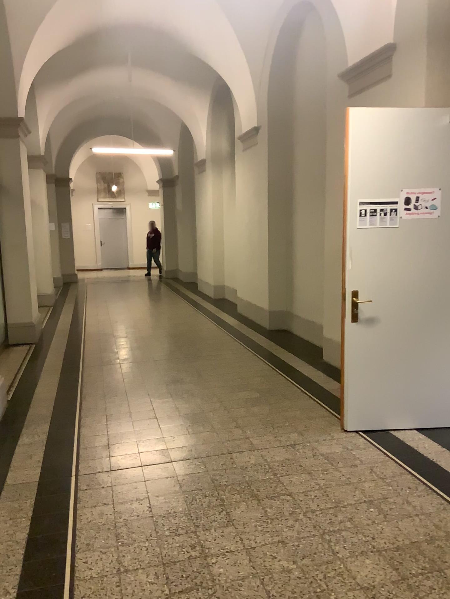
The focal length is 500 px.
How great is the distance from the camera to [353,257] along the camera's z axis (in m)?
3.61

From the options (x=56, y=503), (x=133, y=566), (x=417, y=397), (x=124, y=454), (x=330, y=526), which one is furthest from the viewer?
(x=417, y=397)

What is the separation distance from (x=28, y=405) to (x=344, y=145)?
3401 mm

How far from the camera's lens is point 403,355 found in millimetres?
3715

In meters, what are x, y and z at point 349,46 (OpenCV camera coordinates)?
(1.23, -2.42, 4.89)

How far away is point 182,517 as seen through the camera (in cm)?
268

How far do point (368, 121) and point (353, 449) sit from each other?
90.0 inches

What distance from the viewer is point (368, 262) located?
3.61 m

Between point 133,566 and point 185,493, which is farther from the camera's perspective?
point 185,493

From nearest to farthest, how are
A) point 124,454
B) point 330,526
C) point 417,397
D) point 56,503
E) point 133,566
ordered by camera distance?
point 133,566
point 330,526
point 56,503
point 124,454
point 417,397

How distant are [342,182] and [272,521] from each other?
230cm

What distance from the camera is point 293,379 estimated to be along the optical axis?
4.98 meters

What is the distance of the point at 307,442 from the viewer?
357cm

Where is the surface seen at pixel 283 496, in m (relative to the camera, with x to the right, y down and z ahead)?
(0.34, 1.17, 2.87)

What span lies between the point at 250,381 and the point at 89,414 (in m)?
1.63

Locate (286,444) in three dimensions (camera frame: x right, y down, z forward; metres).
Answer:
(0.44, 1.08, 3.55)

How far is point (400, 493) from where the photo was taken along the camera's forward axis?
287cm

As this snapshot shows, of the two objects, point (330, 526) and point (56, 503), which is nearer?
point (330, 526)

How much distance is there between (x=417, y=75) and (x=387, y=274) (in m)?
1.62

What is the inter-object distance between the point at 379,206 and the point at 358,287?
23.7 inches

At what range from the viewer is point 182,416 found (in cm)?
411

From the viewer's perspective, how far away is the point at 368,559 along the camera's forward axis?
2326mm

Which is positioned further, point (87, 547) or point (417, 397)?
point (417, 397)
